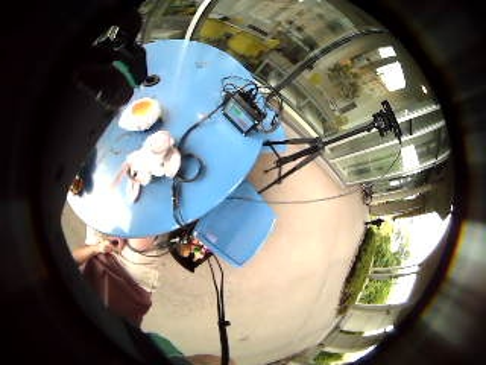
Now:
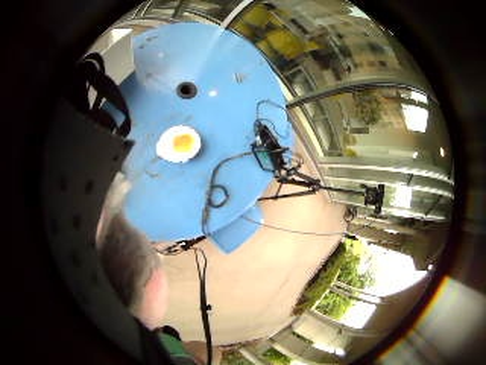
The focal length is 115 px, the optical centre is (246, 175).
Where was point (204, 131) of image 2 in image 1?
[168, 106]
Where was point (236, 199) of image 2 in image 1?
[216, 173]
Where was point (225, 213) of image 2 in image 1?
[205, 192]
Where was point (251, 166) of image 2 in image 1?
[226, 130]
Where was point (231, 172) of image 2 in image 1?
[203, 139]
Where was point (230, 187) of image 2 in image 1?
[204, 157]
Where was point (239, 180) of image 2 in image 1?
[214, 148]
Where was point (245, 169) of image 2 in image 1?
[219, 134]
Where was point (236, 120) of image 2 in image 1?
[201, 93]
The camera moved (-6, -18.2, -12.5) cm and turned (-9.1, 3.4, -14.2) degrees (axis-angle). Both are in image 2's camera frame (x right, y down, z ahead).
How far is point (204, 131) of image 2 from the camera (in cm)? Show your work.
Same point in image 1: (168, 106)
Lens distortion: too large to triangulate
Depth ~ 35.8 cm
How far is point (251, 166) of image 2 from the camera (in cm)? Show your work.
Same point in image 1: (226, 130)
Lens distortion: small
Corrected for the turn = (226, 130) rotated by (9.1, -3.4, 14.2) degrees = (232, 102)
Disparity in y = 102 - 166 = -64 px
Pixels from centre = 102 - 175 = -73 px
Depth = (focal length * move down - pixels from centre * move ahead) / disparity = (115 * (-18.2) - (-73) * (-12.5)) / (-64) = (-2093 - 912.5) / (-64) = -3005.5 / (-64) = 47.0 cm
